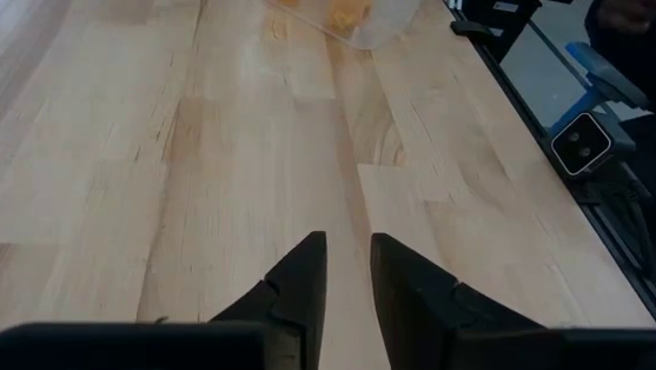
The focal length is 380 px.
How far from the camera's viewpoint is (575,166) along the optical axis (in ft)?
1.094

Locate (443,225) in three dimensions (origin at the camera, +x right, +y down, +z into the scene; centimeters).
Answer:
(8.4, 3.0, 28.1)

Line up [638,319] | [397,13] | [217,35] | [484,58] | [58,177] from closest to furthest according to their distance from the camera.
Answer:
[58,177] < [638,319] < [217,35] < [397,13] < [484,58]

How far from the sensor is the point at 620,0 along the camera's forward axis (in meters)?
0.430

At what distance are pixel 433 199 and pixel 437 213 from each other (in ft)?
0.043

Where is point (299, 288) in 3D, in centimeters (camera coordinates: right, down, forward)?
(-0.5, 1.9, 7.1)

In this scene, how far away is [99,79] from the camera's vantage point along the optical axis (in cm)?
29.3

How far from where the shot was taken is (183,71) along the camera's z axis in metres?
0.324

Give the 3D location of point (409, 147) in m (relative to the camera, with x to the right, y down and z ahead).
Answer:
(0.070, -0.032, 0.329)

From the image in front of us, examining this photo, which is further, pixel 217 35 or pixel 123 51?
pixel 217 35

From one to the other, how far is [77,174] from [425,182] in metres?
0.247

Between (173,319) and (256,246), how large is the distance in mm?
62

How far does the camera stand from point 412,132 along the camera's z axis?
343 millimetres

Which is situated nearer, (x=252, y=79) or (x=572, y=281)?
(x=572, y=281)

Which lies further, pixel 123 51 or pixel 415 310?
pixel 123 51

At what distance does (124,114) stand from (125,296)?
0.143 meters

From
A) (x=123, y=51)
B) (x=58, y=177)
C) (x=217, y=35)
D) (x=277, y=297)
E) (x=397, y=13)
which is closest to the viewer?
(x=277, y=297)

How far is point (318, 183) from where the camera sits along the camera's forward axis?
278 mm

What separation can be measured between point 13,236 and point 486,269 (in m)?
0.290

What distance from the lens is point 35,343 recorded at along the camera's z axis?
0.108ft

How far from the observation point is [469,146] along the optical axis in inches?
13.81

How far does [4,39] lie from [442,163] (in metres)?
0.371

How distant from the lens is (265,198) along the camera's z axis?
10.15 inches
